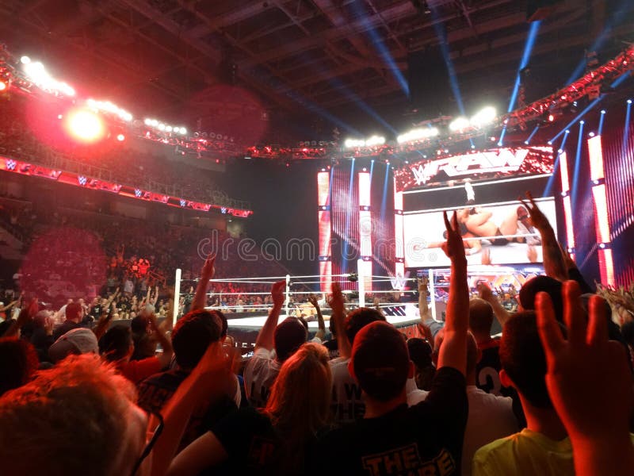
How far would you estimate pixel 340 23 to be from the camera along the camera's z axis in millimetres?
11336

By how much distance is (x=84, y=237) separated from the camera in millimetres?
17141

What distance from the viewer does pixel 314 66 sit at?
14.5 metres

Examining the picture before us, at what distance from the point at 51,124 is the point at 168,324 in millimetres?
17662

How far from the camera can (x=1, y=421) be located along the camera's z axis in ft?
1.75

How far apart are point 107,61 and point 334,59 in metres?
8.13

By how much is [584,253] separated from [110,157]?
20.0 meters

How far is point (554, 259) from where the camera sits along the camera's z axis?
2.47 meters

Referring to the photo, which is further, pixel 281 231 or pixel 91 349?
pixel 281 231

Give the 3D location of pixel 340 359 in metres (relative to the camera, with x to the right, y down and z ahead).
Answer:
(0.14, 0.72, 2.26)

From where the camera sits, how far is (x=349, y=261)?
16.2m

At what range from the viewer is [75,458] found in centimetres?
54

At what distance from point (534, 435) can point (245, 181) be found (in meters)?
20.9

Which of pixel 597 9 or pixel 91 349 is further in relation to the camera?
pixel 597 9

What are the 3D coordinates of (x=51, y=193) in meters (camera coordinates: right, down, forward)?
(-12.34, -2.04, 17.70)

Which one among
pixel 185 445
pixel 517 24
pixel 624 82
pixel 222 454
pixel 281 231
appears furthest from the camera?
pixel 281 231

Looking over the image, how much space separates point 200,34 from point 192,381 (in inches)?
528

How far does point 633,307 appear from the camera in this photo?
96.1 inches

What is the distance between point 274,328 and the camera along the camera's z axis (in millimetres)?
2773

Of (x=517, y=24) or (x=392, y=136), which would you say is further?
(x=392, y=136)

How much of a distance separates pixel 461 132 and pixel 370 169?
4.29 meters

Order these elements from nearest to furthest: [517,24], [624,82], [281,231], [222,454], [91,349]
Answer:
[222,454], [91,349], [624,82], [517,24], [281,231]

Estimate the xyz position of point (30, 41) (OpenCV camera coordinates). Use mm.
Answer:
(-9303, -6369, 12383)
